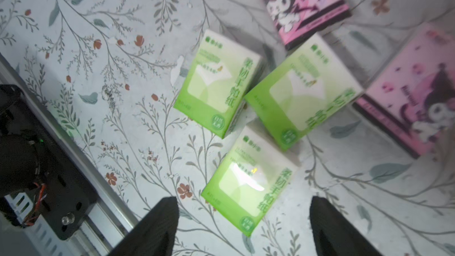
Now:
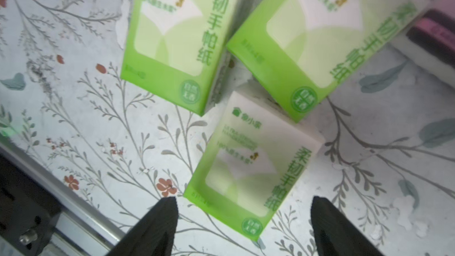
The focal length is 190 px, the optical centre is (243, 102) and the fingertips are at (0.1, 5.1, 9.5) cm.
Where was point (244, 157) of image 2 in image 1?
[248, 170]
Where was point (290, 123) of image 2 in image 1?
[279, 151]
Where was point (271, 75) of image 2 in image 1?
[270, 118]
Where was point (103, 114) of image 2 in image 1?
[148, 129]
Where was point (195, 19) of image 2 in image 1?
[228, 79]
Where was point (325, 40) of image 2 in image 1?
[303, 102]
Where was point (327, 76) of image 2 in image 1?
[303, 124]
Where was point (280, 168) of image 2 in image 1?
[270, 181]
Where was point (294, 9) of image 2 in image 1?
[286, 82]
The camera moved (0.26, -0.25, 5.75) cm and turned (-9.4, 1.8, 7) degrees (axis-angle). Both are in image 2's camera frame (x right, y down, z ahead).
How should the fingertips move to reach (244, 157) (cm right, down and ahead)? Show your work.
Match in image 1: (248, 170)
Lens distortion: small, but non-square pixels can throw off triangulation
Depth by eye ≈ 10.3 cm
Right of the camera ≈ 0.1 cm
Down from the camera ≈ 2.8 cm
From the fingertips = (right, down, depth) − fingertips = (0.1, 2.8, 10.3) − (0.1, 5.1, 9.5) = (0.0, -2.3, 0.8) cm
If I closed now, would that point be between the fingertips? no
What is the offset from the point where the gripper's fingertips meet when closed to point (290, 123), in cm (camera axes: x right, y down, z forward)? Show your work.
Match in image 1: (279, 151)
Lens distortion: small
Without the rotation = (279, 151) rotated by (9.4, -1.8, -7) degrees = (276, 115)
Disparity in x = 276 − 290 = -14 px
Pixels from centre = 276 − 243 = 33 px
Depth = (focal length × move right − pixels from centre × move ahead) / disparity = (190 × 0.26 − 33 × 5.75) / (-14) = (49.4 − 189.75) / (-14) = -140.35 / (-14) = 10.0 cm
Right of the camera = (x − centre x) × depth / focal length = (290 − 243) × 10.0 / 190 = 2.5 cm
Down from the camera = (y − centre y) × depth / focal length = (123 − 102) × 10.0 / 190 = 1.1 cm
From the fingertips = (right, down, depth) − fingertips = (2.5, 1.1, 10.0) − (0.1, 5.1, 9.5) = (2.4, -4.0, 0.5) cm
If I closed now, would that point be between the fingertips? no
